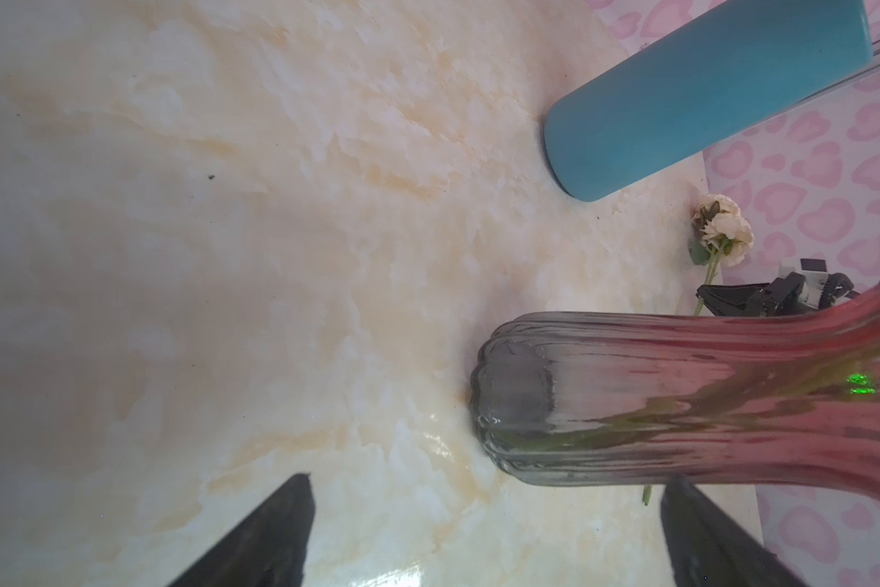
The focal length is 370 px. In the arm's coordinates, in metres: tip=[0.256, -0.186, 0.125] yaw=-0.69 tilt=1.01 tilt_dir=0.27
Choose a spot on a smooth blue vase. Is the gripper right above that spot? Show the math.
Smooth blue vase: at (782, 39)
Spot straight below the gripper: (312, 458)
Gap right in the image ≈ 0.186 m
Gap up in the image ≈ 0.222 m
Image right, in the arm's axes = (cos(yaw), sin(yaw)) = (cos(-0.69), sin(-0.69)) = (0.771, -0.637)
Image up, in the arm's axes = (-sin(yaw), cos(yaw)) = (0.637, 0.771)
Move = gap right · image right + gap up · image up = 0.186 · (0.771, -0.637) + 0.222 · (0.637, 0.771) = (0.285, 0.053) m
New position = tip + move = (0.256, -0.186) + (0.285, 0.053) = (0.541, -0.133) m
Distance to move = √(0.285² + 0.053²) = 0.290 m
Lined up (within 0.02 m)? 0.290 ≥ 0.02, so no
